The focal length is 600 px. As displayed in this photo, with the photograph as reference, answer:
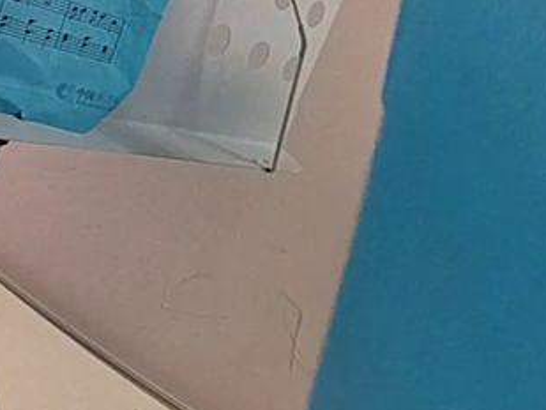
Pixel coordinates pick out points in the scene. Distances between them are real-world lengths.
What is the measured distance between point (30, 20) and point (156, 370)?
0.739 m

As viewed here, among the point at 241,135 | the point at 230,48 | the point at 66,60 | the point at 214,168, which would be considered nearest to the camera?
the point at 66,60

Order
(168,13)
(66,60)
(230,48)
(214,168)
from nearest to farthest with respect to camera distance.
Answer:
(66,60) → (168,13) → (230,48) → (214,168)

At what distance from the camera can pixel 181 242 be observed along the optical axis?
850 mm

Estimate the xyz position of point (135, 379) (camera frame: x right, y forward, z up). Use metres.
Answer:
(-0.215, 0.890, -0.269)

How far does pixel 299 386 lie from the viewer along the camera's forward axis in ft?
2.811

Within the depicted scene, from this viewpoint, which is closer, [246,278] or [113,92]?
[113,92]

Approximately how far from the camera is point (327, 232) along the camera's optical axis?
0.815 metres

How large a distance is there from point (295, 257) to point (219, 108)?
1.546ft

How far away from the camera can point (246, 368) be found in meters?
0.864

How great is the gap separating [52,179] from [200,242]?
0.823 feet

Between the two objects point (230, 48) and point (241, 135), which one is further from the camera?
point (241, 135)

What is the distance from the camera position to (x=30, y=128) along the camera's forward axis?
24.7 centimetres

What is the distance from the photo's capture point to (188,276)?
0.856m

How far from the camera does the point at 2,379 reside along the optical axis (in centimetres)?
69.3

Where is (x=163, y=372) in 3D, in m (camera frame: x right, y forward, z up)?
(-0.169, 0.887, -0.255)

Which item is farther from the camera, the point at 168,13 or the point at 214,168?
the point at 214,168

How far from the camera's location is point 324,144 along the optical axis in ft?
2.608

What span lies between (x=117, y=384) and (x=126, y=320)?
0.348 feet

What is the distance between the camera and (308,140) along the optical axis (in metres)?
0.798

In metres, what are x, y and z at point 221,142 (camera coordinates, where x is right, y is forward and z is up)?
(-0.033, 0.386, 0.040)

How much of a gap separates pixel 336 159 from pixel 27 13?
59.7 cm

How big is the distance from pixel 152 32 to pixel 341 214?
0.555 meters
